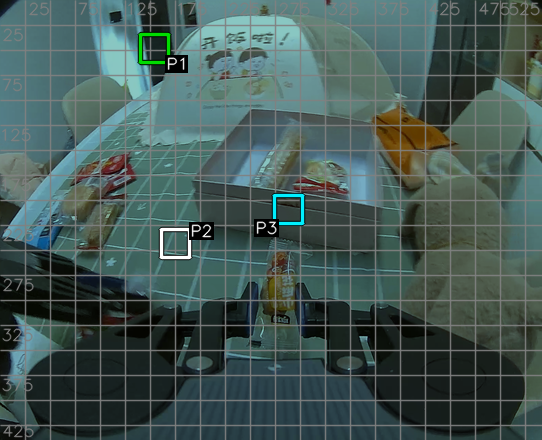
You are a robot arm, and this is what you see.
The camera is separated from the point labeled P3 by 25 cm.
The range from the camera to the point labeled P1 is 265 cm.
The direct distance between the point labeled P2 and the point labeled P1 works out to 370 cm.
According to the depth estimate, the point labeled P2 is 29 cm from the camera.
